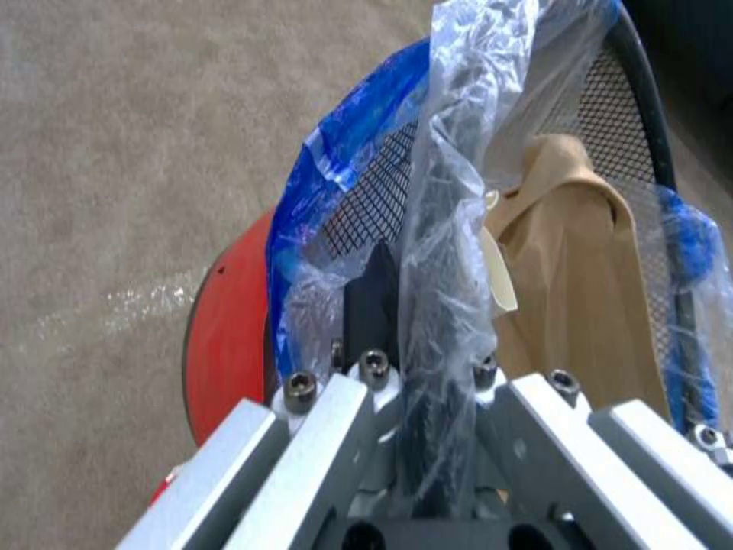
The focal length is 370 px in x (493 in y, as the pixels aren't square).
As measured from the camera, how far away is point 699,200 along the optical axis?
49.20 inches

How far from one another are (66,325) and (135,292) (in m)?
0.079

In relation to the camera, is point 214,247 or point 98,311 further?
point 214,247

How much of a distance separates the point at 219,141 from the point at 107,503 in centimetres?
44.6

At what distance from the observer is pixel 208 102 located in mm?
691

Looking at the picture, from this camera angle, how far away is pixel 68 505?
1.266ft

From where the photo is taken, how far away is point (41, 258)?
0.478 meters

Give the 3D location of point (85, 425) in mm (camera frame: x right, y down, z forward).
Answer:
(-322, 131, 419)

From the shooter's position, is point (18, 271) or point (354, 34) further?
point (354, 34)

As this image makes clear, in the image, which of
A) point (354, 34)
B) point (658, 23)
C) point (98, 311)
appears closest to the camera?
point (98, 311)

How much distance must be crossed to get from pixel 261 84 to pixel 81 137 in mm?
323

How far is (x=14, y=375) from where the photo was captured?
0.416m

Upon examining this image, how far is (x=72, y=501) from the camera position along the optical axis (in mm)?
388

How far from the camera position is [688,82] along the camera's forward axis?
1.417 metres

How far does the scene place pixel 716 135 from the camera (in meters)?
1.398

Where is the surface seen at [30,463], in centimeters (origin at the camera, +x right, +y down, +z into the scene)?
(-35.7, 15.1, 38.9)

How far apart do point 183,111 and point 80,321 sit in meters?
0.331

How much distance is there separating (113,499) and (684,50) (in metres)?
1.939

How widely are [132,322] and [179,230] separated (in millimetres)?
127

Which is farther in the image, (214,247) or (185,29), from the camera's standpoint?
(185,29)

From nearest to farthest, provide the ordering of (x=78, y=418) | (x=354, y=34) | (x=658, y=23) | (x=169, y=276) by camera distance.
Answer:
(x=78, y=418), (x=169, y=276), (x=354, y=34), (x=658, y=23)

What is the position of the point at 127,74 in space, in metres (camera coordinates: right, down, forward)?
(-0.425, -0.260, 0.654)

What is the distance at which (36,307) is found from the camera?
0.452 m
